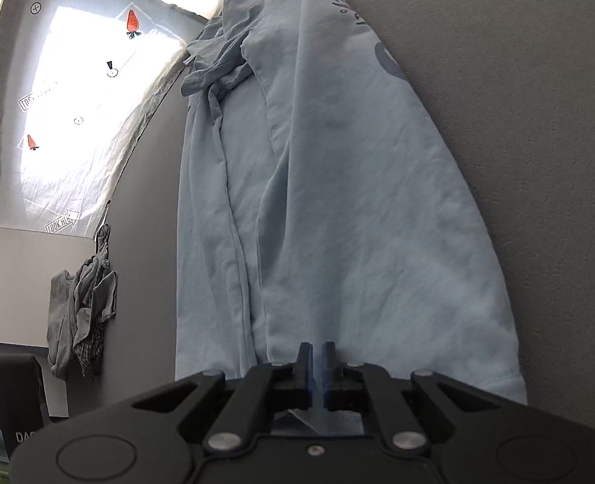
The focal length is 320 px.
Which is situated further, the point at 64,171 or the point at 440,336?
the point at 64,171

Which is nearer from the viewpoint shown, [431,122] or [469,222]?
[469,222]

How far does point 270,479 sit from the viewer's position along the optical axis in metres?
0.04

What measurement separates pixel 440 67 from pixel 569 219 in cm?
11.2

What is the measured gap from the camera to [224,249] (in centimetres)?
24.2

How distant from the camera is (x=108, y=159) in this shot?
31.61 inches

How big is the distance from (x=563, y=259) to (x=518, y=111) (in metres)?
0.07

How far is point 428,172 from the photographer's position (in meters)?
0.14

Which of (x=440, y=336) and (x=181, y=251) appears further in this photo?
(x=181, y=251)

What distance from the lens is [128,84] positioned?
2.018 ft

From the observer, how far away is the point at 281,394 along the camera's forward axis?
86mm

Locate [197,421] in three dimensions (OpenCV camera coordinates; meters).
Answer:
(-0.025, 0.043, 0.065)

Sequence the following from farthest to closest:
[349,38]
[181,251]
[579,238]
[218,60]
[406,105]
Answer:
[218,60] > [181,251] > [349,38] > [406,105] > [579,238]

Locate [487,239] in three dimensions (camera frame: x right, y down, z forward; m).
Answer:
(0.075, -0.003, 0.109)

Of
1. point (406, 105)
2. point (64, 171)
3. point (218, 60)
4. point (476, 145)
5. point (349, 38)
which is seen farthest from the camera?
point (64, 171)

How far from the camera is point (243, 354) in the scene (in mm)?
185

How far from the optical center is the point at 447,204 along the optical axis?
12.4 cm

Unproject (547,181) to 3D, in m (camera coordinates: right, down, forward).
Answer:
(0.104, -0.029, 0.101)

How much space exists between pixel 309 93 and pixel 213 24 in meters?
0.45

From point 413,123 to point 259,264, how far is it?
0.13 metres

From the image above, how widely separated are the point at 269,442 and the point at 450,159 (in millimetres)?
132

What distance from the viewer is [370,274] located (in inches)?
5.78

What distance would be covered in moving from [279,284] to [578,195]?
0.509 ft
